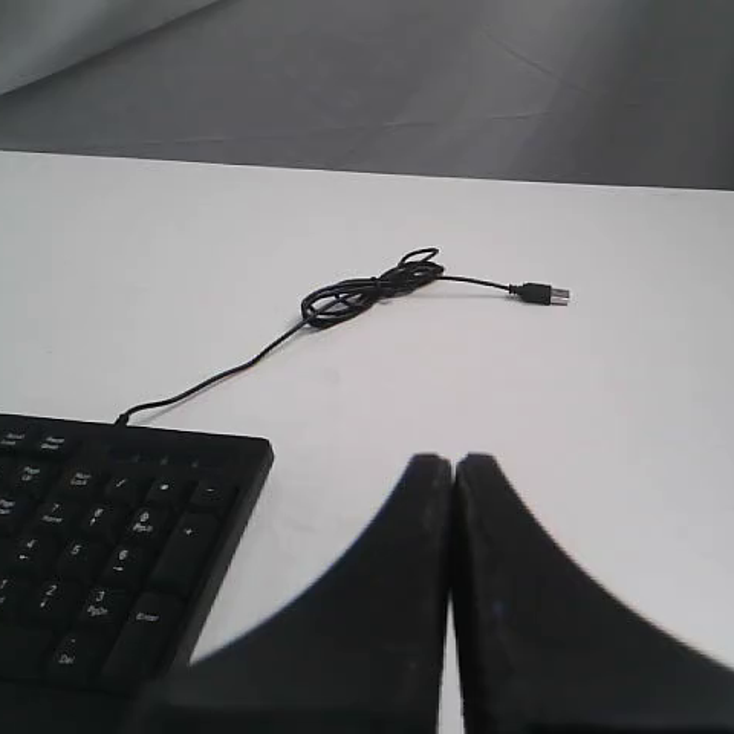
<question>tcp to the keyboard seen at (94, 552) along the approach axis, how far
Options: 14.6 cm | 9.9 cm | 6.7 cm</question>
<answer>14.6 cm</answer>
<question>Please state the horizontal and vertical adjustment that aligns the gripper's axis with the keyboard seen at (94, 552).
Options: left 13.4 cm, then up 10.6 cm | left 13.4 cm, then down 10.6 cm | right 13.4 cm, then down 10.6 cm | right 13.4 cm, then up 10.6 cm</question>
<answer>left 13.4 cm, then down 10.6 cm</answer>
